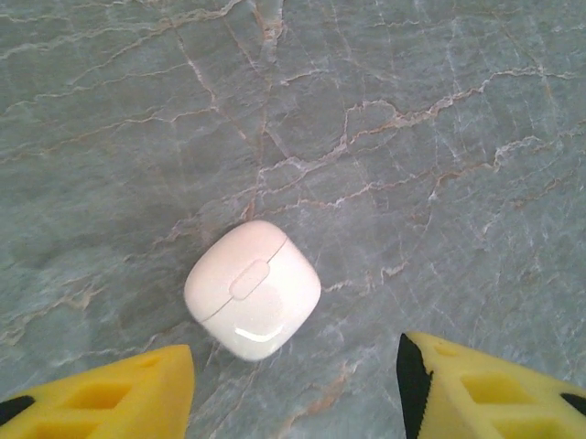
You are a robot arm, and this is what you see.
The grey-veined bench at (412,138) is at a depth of 18 centimeters.
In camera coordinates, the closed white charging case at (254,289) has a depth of 13 centimeters.
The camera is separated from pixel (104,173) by 13 centimeters.
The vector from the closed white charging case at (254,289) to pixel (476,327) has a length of 13 centimeters.
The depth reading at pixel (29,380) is 12 centimeters.
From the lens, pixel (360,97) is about 17 centimeters away.
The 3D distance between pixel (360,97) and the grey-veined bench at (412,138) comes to 3 centimeters.
